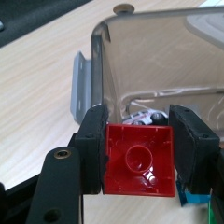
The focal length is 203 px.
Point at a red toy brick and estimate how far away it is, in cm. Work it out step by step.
Pixel: (138, 159)
Opposite edges: (138, 195), (141, 125)
Size in pixels = √((141 − 138)² + (195 − 125)²) = 70 px
Physical size ≈ 3.1 cm
Depth = focal length × physical size ÷ size in pixels = 203 × 3.1 ÷ 70 = 9.0 cm
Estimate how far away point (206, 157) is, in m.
0.076
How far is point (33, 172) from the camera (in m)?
0.269
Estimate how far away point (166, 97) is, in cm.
32.6
